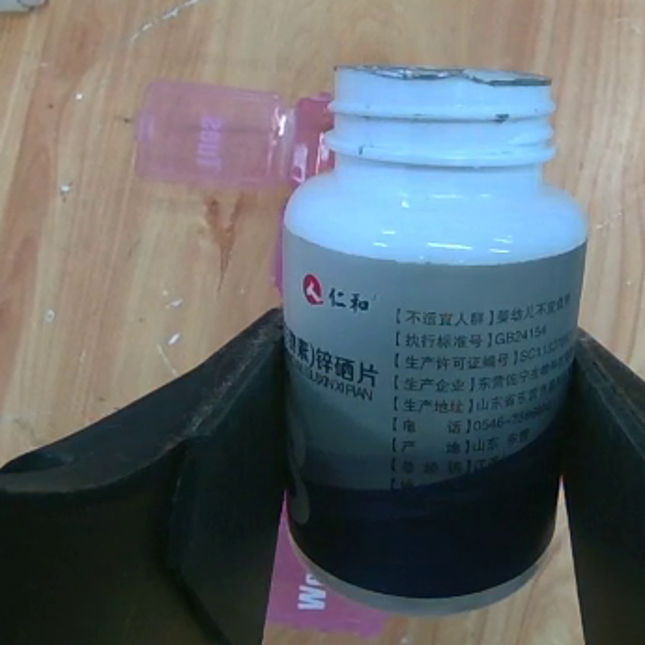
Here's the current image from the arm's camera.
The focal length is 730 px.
Question: How wide is the pill bottle at [434, 255], for grasping purposes? Answer in cm.
Answer: around 4.5 centimetres

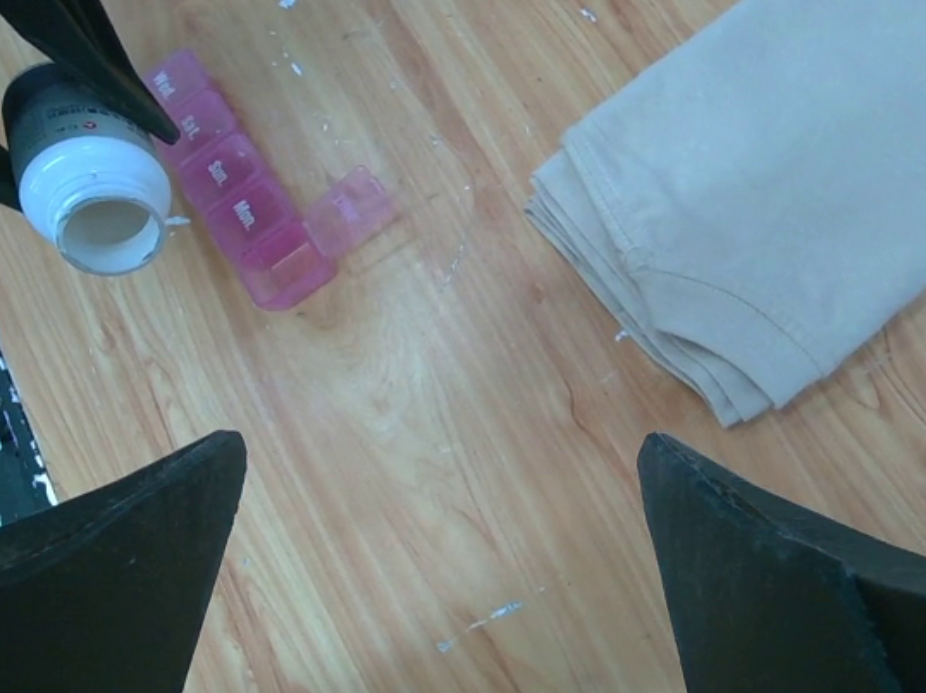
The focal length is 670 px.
Question: How wide is the small white plastic pill bottle at [92, 183], for grasping purposes? Answer in cm.
Answer: around 5.0 centimetres

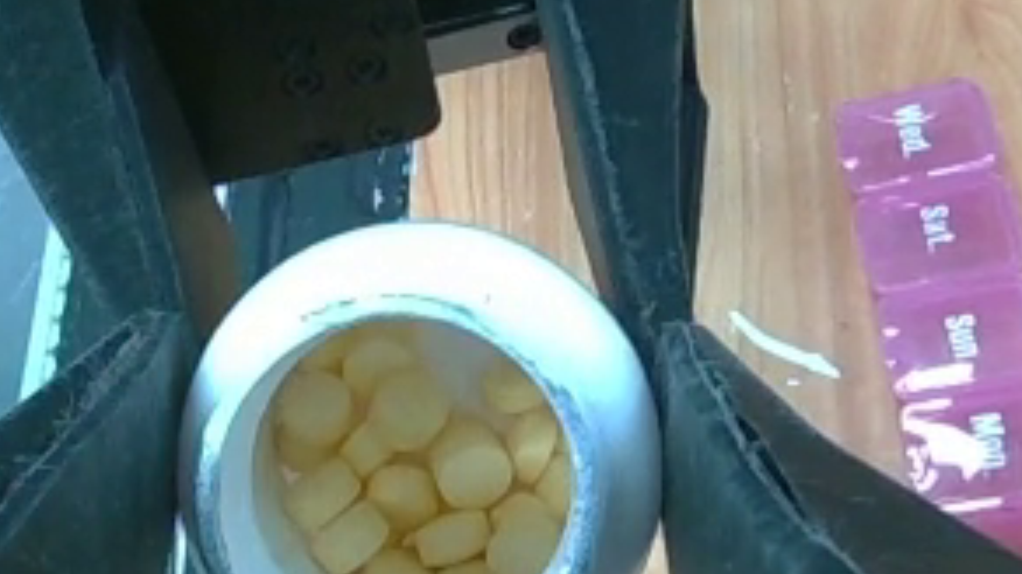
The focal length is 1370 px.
Question: How wide is the translucent magenta-pink plastic container at [957, 225], for grasping purposes? Answer in cm.
Answer: around 2.7 centimetres

